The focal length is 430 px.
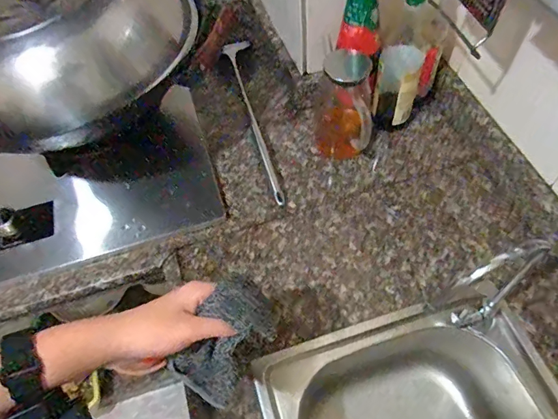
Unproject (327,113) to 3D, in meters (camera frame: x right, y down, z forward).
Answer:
(0.083, -0.165, 0.737)

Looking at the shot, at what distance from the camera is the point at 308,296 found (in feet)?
1.959

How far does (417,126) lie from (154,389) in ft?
3.570

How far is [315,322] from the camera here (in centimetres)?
57.6

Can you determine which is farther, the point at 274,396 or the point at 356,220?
the point at 356,220

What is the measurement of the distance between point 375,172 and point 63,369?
0.524m

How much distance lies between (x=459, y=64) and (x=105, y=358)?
0.675 metres

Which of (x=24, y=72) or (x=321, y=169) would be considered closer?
(x=24, y=72)

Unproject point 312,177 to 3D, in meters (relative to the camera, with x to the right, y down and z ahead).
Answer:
(0.056, -0.053, 0.711)

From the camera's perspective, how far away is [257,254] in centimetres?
63.4

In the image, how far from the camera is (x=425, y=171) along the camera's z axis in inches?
27.62

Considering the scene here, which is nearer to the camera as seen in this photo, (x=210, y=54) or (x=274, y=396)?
(x=274, y=396)

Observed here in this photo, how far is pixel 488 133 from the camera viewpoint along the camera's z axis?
672mm

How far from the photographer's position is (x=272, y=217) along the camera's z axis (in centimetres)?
66.9

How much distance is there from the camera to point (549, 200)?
58.9 centimetres

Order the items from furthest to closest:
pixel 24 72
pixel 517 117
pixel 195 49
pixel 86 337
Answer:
pixel 195 49 > pixel 517 117 > pixel 24 72 > pixel 86 337

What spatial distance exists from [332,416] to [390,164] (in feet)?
1.346

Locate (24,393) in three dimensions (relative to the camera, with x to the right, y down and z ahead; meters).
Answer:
(-0.197, 0.142, 0.333)

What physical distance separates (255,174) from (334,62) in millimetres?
219

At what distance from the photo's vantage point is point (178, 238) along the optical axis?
651mm

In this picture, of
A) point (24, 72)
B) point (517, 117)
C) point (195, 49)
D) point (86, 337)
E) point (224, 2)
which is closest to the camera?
point (86, 337)

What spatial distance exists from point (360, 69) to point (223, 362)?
481 millimetres

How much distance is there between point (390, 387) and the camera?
0.682 meters
